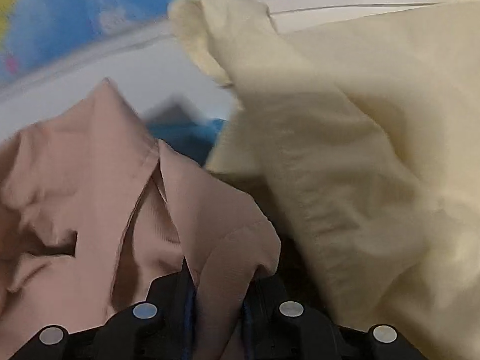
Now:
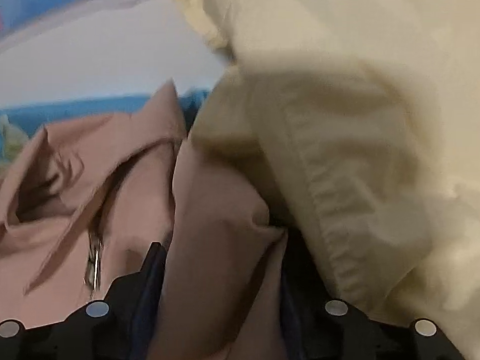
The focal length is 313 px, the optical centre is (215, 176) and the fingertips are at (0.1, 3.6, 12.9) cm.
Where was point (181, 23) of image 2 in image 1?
[188, 64]
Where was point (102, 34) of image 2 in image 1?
[116, 72]
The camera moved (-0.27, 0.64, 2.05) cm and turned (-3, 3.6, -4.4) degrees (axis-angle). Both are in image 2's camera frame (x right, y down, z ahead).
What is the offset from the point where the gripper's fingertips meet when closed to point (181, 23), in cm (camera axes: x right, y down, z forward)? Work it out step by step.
Same point in image 1: (188, 64)
Lens distortion: too large to triangulate
Depth ≈ 20.7 cm
Right of the camera ≈ -2.5 cm
Down from the camera ≈ -11.1 cm
Offset = (right, down, depth) − fingertips = (-2.5, -11.1, 20.7) − (0.1, 3.6, 12.9) = (-2.6, -14.7, 7.8) cm
Would the fingertips close on that exact spot? no
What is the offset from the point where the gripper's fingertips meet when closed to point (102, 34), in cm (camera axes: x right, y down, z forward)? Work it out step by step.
Same point in image 1: (116, 72)
Lens distortion: too large to triangulate
Depth ≈ 23.6 cm
Right of the camera ≈ -9.7 cm
Down from the camera ≈ -12.2 cm
Offset = (right, down, depth) − fingertips = (-9.7, -12.2, 23.6) − (0.1, 3.6, 12.9) = (-9.8, -15.8, 10.7) cm
Would the fingertips close on that exact spot? no
